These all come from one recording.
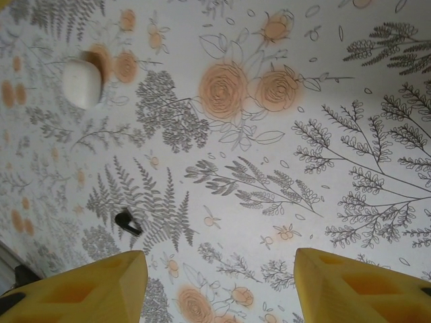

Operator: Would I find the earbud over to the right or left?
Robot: left
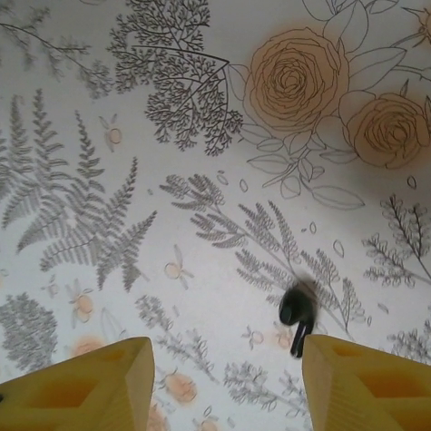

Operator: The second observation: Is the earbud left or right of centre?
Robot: right
